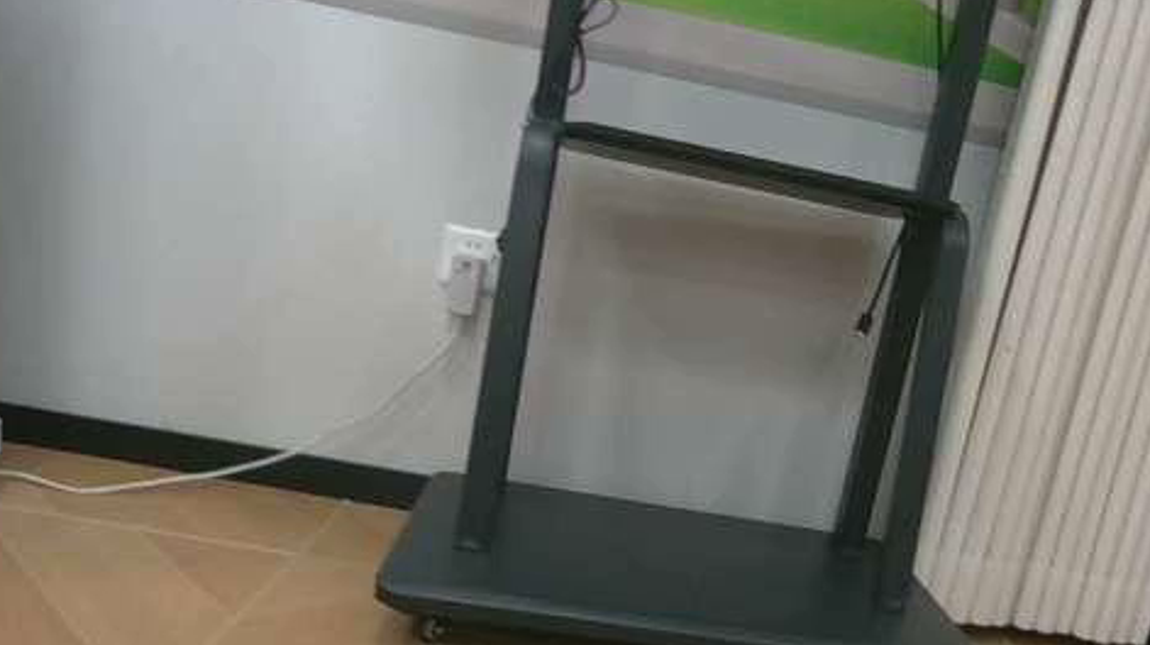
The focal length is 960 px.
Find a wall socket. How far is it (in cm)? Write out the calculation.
Location: (470, 252)
Edge pixels: (467, 228), (467, 316)
Span in the image = 316 - 228 = 88 px
Physical span ~ 12.6 cm
Depth = focal length * physical span / span in the image = 960 * 12.6 / 88 = 137.5 cm
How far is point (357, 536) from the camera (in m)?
1.317
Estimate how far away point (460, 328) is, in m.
1.392
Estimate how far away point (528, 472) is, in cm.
144.2
